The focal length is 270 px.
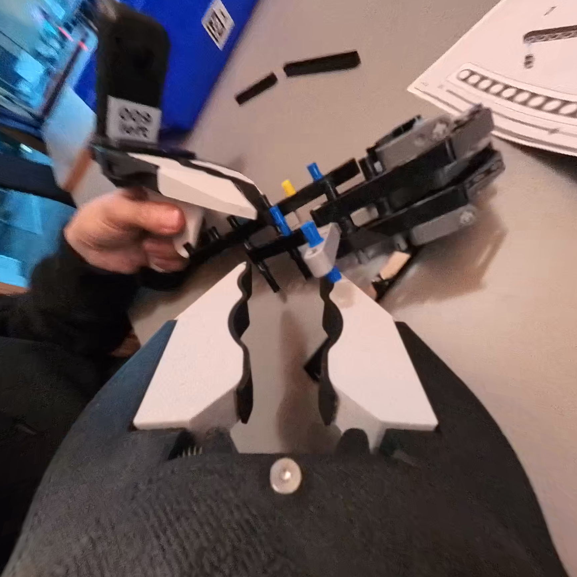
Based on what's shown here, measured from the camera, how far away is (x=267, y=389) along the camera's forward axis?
17.0cm

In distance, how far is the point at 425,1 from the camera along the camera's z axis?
196 mm

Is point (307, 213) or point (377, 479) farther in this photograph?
point (307, 213)

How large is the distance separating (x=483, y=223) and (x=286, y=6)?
365mm

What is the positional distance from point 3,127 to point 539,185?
5.05 m

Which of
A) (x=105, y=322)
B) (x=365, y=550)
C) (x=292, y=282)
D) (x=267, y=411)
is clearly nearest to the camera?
(x=365, y=550)

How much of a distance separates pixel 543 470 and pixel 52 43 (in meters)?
6.50

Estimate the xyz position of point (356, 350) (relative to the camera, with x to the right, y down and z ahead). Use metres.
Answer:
(0.020, 0.019, 0.081)

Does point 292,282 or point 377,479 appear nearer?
point 377,479

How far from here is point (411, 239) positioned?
12.0 centimetres

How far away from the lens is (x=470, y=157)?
10.4cm

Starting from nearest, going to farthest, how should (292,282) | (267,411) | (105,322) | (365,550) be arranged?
(365,550)
(267,411)
(292,282)
(105,322)

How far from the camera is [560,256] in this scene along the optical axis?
0.364 feet

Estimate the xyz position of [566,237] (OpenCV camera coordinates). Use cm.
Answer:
(11.4, -2.1, 11.2)

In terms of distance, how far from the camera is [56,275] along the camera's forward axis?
252mm

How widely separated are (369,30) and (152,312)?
0.32 metres

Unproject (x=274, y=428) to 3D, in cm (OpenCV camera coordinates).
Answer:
(-0.8, 8.4, 15.9)

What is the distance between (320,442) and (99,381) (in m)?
0.24

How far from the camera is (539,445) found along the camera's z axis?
0.10 meters

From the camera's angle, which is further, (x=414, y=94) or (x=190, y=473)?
(x=414, y=94)

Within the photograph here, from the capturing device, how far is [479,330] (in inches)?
4.67

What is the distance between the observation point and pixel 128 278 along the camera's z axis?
0.27m

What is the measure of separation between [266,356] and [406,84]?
0.21 meters
